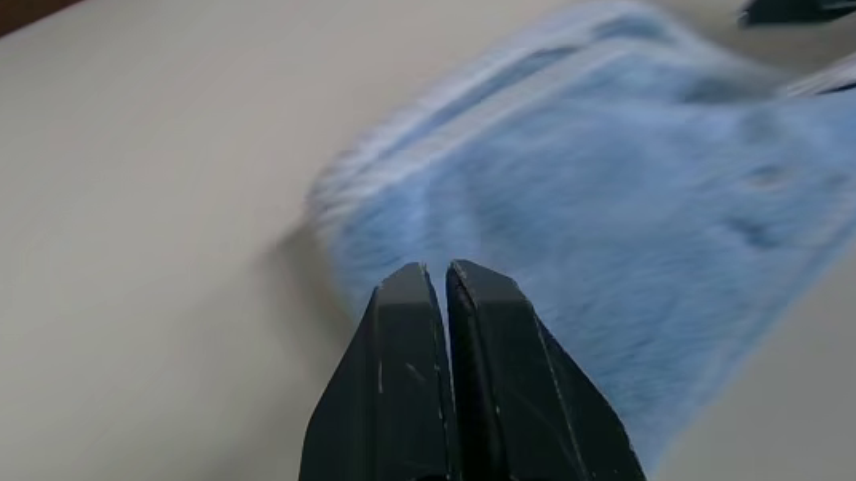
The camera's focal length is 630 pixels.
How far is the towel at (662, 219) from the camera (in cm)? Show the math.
Physical span: about 11.2 cm
Opposite edges: (428, 94), (798, 292)
Span in the image = sqrt((798 - 428)^2 + (292 - 94)^2) = 420 px
Distance = focal length * physical span / span in the image = 630 * 11.2 / 420 = 16.8 cm
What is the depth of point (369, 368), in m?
0.070
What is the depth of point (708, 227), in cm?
15.7
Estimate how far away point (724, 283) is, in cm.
14.9
